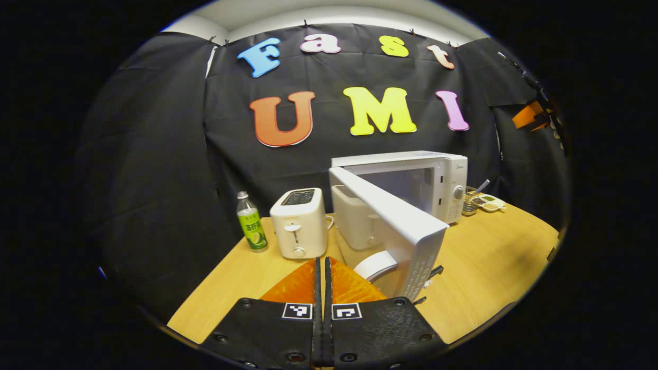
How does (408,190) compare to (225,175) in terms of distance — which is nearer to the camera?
(408,190)

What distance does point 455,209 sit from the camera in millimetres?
394

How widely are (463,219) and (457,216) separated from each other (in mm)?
63

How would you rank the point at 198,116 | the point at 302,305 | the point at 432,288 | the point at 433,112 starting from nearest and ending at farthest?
the point at 302,305 → the point at 432,288 → the point at 198,116 → the point at 433,112

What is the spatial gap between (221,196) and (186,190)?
19.5 cm

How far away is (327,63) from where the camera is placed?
631 mm

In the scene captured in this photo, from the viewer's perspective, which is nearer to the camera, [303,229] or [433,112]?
[303,229]

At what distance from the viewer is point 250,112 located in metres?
0.64

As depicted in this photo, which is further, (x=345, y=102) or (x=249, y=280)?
(x=345, y=102)

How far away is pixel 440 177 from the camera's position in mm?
391

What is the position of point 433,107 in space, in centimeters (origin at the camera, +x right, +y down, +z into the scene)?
(55.2, -46.8, 67.3)

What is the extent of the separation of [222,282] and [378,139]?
823mm

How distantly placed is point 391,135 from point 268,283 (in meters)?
0.79

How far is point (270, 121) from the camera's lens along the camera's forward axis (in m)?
0.67

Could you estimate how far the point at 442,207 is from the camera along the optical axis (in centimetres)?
41.2

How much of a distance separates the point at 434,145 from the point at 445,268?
2.271 feet

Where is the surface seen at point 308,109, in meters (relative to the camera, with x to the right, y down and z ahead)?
(-0.089, -0.380, 0.676)

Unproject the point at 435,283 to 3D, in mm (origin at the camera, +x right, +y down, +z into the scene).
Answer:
(212, 220, 228)

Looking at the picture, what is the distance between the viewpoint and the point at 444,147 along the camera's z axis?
0.71m

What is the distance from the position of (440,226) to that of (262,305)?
5.02 inches

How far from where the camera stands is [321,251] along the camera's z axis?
0.40 meters

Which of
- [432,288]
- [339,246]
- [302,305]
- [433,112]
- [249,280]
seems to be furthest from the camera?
[433,112]

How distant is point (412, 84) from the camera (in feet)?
2.19
